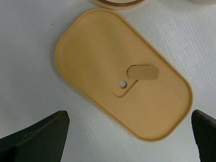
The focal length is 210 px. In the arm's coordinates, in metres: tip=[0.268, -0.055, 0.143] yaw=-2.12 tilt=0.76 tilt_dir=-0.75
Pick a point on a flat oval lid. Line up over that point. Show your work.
Flat oval lid: at (124, 74)
Where the gripper would land: (111, 91)
Offset right in the picture ≈ 0.017 m
Offset up in the picture ≈ 0.022 m
Picture right, in the arm's axes = (cos(yaw), sin(yaw)) = (cos(-2.12), sin(-2.12)) = (-0.522, -0.853)
Picture up, in the arm's axes = (-sin(yaw), cos(yaw)) = (0.853, -0.522)
Move = offset right × picture right + offset up × picture up = 0.017 × (-0.522, -0.853) + 0.022 × (0.853, -0.522) = (0.010, -0.026) m
Goal = tip + move = (0.268, -0.055) + (0.010, -0.026) = (0.278, -0.081) m
Distance to move = √(0.010² + (-0.026)²) = 0.028 m
Lined up to begin with (within 0.02 m)? 0.028 ≥ 0.02, so no
